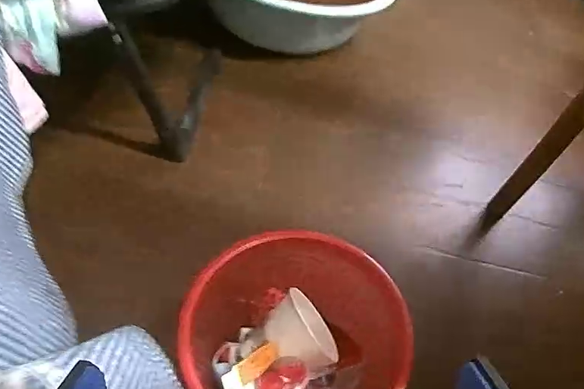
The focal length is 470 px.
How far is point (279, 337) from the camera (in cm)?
45.8
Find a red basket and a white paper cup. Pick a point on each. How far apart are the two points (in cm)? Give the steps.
Red basket: at (354, 294), depth ≈ 47.2 cm
White paper cup: at (300, 334), depth ≈ 45.1 cm
Offset across the image ≈ 6.8 cm
Depth offset = 47.2 - 45.1 = 2.1 cm
Distance = √(offset across the image² + depth offset²) = √(6.8² + 2.1²) = 7.1 cm
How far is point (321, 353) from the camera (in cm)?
44.9
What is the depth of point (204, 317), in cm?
43.5
